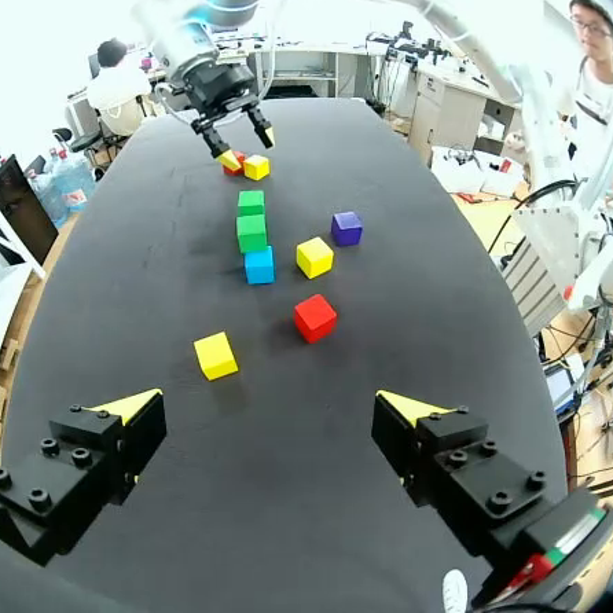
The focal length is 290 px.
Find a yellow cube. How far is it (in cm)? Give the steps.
Pixel: (213, 351)
Endpoints: (208, 337), (222, 375)
Size in pixels = sqrt((222 - 208)^2 + (375 - 337)^2) = 40 px
Actual size: about 3.7 cm
Distance from the camera = focal length * actual size / size in pixels = 290 * 3.7 / 40 = 26.8 cm
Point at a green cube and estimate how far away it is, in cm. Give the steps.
Pixel: (249, 227)
Endpoints: (249, 217), (254, 251)
Size in pixels = sqrt((254 - 249)^2 + (251 - 217)^2) = 34 px
Actual size: about 3.8 cm
Distance from the camera = focal length * actual size / size in pixels = 290 * 3.8 / 34 = 32.4 cm
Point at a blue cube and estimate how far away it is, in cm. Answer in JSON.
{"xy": [259, 261], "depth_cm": 31.2}
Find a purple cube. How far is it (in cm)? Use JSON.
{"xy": [347, 224], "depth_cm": 34.1}
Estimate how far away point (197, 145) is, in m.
0.574
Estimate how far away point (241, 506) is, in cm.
19.4
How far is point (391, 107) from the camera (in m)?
2.172
